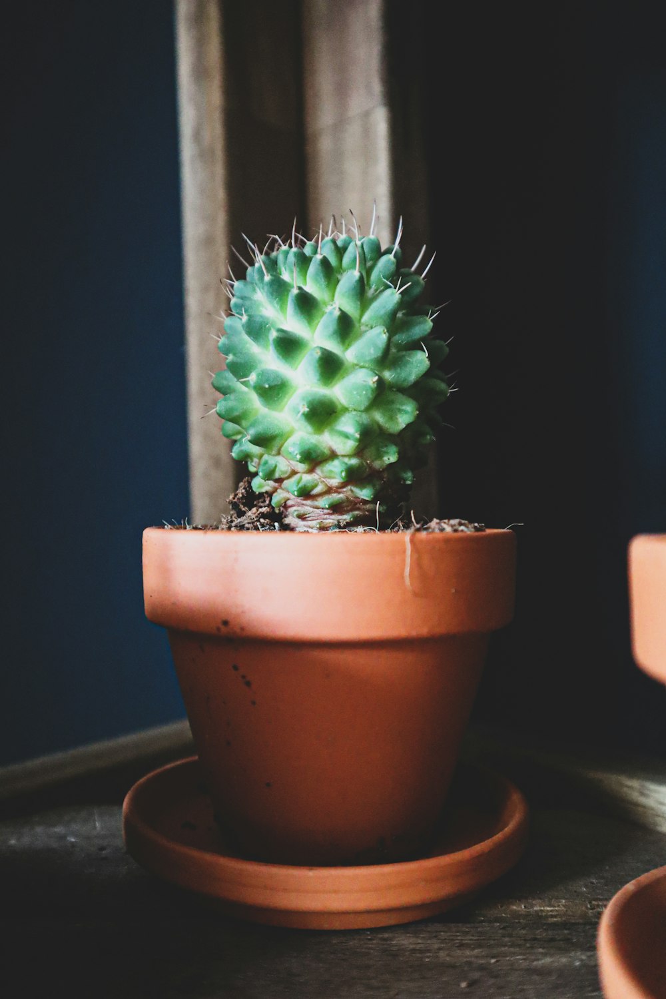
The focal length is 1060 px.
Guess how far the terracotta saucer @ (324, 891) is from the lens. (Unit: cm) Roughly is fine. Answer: The depth is 27 centimetres.
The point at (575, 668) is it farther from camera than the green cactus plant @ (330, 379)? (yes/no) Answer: Yes.
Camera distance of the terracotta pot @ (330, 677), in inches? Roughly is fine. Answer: About 11 inches.
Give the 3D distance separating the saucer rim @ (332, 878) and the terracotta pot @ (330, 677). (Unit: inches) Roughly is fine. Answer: Just about 2 inches.
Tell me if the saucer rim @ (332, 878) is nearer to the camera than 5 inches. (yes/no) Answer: No.
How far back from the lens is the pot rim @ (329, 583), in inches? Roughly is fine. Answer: Roughly 11 inches.
